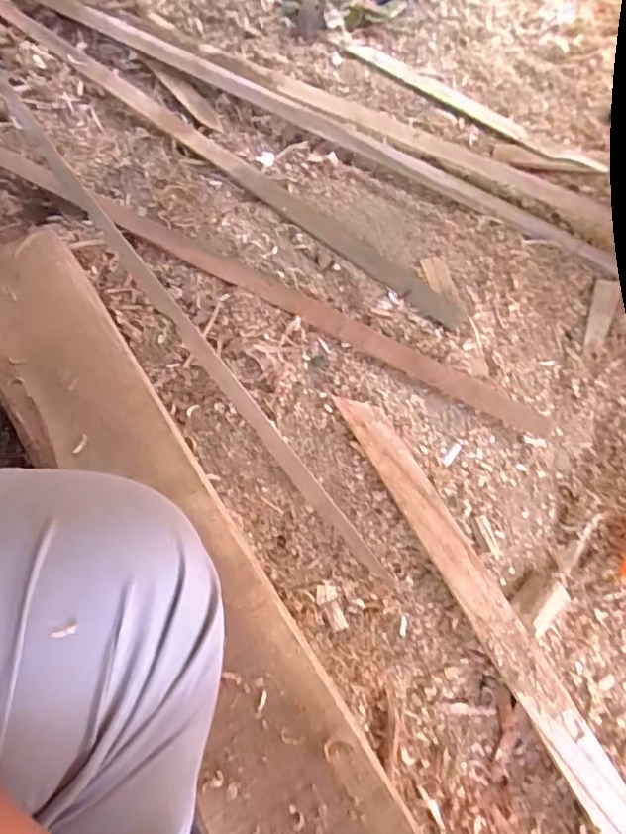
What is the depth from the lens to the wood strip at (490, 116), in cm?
67.5
